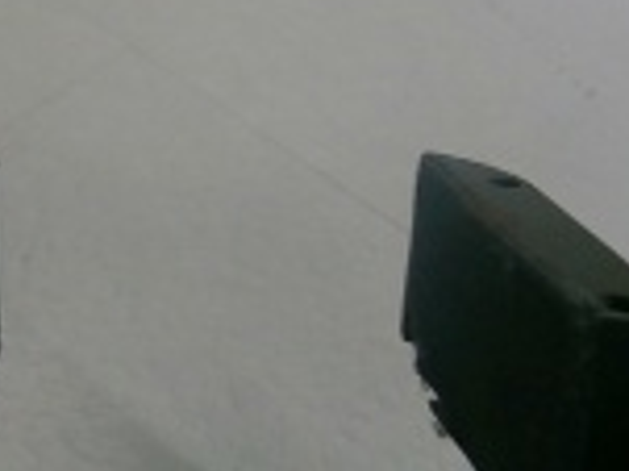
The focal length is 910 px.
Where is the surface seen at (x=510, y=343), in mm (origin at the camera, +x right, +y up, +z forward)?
(17, -10, 87)

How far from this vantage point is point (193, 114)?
188 millimetres

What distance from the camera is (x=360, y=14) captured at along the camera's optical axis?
22.5cm

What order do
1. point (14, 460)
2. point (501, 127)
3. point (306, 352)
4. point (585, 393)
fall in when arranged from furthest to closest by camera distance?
point (501, 127), point (306, 352), point (14, 460), point (585, 393)

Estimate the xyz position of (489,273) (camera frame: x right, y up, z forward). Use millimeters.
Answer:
(16, -3, 89)

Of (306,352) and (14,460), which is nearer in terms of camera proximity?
(14,460)

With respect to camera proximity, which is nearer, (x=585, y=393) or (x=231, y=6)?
(x=585, y=393)

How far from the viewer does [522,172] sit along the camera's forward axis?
20.3 cm

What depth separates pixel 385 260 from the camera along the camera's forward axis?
0.18 metres

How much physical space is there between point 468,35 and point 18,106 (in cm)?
11.2

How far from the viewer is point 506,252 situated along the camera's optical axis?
8.6 centimetres

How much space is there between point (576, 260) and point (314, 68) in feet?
0.43

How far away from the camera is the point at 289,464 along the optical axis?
145 mm

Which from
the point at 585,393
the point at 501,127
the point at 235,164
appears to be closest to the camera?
the point at 585,393

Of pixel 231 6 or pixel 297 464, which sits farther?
pixel 231 6

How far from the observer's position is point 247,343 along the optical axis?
15.7 cm

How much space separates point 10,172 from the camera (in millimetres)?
166

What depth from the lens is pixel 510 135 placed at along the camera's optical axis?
210mm

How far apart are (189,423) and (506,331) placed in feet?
0.23

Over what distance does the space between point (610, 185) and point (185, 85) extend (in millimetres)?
92

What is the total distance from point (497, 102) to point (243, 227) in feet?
0.24

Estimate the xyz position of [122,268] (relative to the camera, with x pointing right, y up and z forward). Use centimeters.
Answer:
(-3.4, -0.6, 15.9)

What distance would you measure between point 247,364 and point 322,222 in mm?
37
